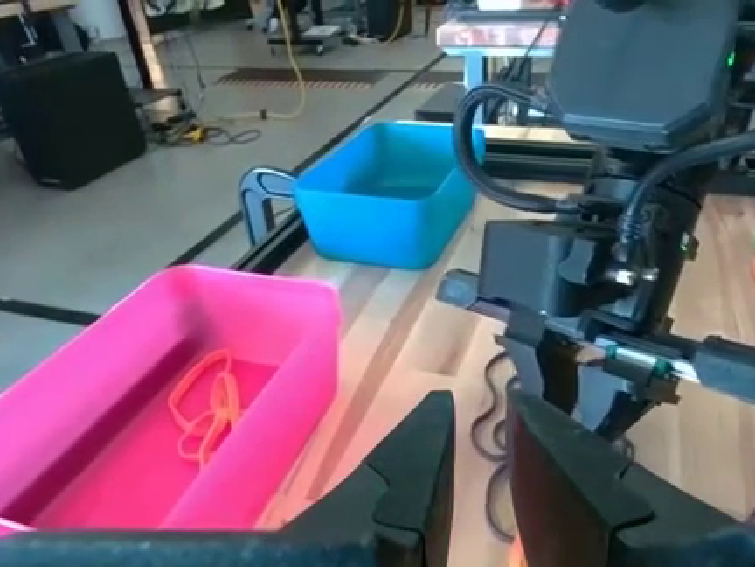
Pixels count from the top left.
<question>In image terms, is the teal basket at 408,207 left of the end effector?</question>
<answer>Yes.</answer>
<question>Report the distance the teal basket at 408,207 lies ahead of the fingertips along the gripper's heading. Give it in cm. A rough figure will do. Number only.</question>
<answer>34</answer>
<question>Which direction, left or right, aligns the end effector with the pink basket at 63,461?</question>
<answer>left</answer>
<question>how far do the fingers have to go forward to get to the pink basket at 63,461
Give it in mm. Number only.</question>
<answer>160</answer>
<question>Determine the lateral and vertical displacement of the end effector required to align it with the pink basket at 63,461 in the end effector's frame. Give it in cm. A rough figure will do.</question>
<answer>left: 21 and down: 12</answer>
